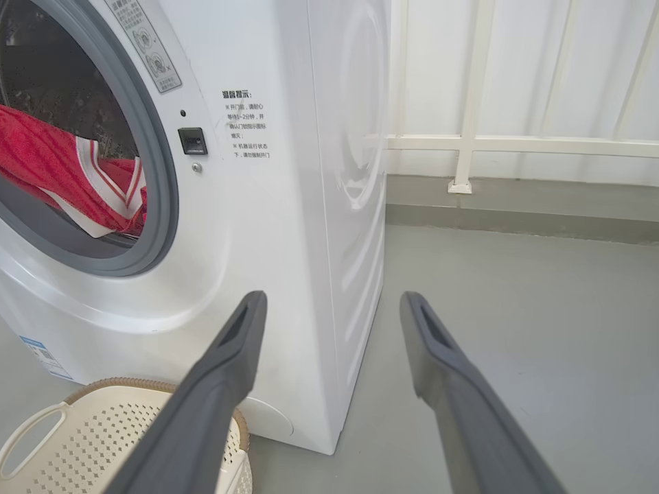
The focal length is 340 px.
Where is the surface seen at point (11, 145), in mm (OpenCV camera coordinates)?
(-284, -91, 283)

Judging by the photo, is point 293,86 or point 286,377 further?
point 286,377

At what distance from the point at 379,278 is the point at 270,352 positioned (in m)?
0.354

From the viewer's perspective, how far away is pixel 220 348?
7.3 centimetres

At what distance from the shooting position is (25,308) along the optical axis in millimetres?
471

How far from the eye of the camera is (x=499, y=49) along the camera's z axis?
798 millimetres

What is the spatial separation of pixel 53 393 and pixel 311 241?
64.0 cm

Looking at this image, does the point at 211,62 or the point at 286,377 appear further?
the point at 286,377

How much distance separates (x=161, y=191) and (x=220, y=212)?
0.195 feet

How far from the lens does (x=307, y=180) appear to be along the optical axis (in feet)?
0.831

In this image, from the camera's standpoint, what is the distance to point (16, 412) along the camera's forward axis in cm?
55.2

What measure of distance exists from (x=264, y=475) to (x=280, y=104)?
0.470 metres

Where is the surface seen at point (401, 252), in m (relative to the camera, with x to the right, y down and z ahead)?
(0.187, 0.016, 0.891)

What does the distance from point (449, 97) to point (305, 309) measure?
0.793m

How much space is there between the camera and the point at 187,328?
1.230 ft

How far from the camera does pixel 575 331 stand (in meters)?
0.637

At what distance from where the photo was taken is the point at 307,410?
0.394 m

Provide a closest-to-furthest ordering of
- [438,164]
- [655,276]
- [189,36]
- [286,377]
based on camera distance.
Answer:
[189,36], [286,377], [655,276], [438,164]

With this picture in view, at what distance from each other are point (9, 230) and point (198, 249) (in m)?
0.289

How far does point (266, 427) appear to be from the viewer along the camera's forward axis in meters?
0.450

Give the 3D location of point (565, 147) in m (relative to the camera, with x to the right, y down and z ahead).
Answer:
(0.597, -0.254, 0.855)

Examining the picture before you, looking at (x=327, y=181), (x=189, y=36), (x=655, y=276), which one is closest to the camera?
(x=189, y=36)

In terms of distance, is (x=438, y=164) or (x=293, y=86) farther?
(x=438, y=164)
